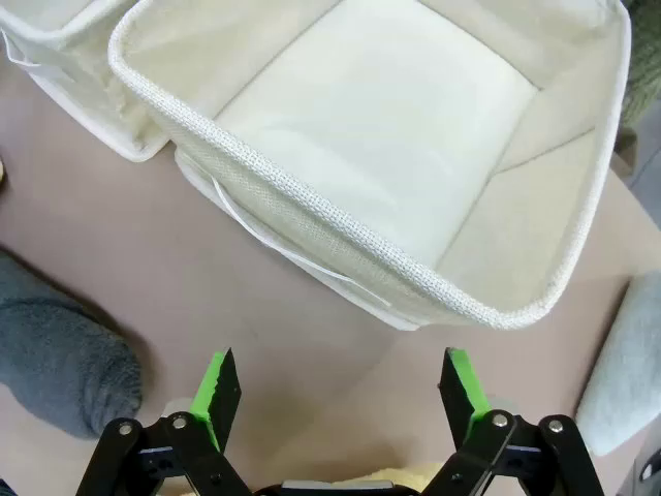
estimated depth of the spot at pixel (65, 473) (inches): 8.1
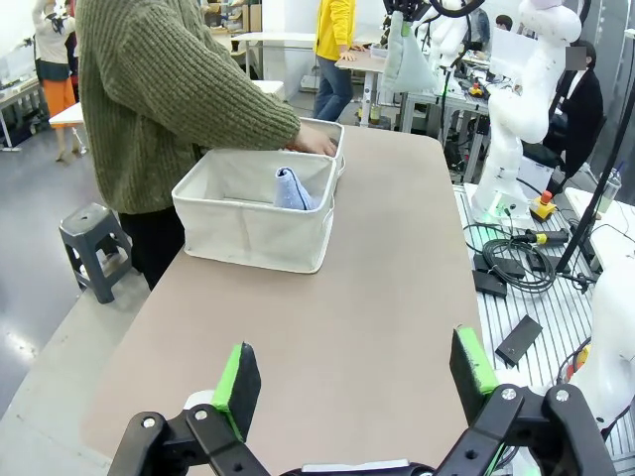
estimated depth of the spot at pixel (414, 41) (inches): 28.3
